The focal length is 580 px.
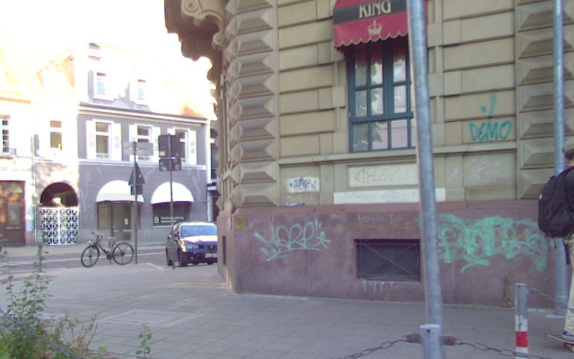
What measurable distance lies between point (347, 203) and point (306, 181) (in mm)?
709

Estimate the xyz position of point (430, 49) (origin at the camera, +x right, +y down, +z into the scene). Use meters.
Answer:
(0.52, -0.46, 2.21)

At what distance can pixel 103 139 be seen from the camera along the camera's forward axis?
125 feet

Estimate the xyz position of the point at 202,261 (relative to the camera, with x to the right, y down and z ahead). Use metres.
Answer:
(-2.45, 2.32, 16.45)

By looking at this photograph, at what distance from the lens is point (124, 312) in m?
7.60

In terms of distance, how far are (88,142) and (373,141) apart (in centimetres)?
2959

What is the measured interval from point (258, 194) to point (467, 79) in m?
3.22

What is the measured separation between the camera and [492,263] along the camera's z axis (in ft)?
24.2

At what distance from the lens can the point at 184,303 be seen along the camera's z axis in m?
8.11

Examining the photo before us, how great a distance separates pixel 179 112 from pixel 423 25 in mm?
38954

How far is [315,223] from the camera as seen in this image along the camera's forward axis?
8.32 m

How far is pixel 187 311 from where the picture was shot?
7.50 meters

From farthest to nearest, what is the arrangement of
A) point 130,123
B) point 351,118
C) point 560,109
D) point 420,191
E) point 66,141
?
point 130,123, point 66,141, point 351,118, point 420,191, point 560,109

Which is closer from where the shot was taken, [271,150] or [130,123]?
[271,150]

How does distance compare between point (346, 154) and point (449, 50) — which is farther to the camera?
point (346, 154)

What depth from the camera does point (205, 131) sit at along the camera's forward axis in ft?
135

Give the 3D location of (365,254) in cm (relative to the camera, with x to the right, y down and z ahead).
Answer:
(109, 103, 821)

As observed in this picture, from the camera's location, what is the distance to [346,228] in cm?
813

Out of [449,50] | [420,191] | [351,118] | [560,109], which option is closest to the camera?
[449,50]

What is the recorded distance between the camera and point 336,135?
8.40 meters

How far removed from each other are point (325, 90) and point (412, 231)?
7.63ft

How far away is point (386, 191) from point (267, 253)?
6.36 feet

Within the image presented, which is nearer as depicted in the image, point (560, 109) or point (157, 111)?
point (560, 109)
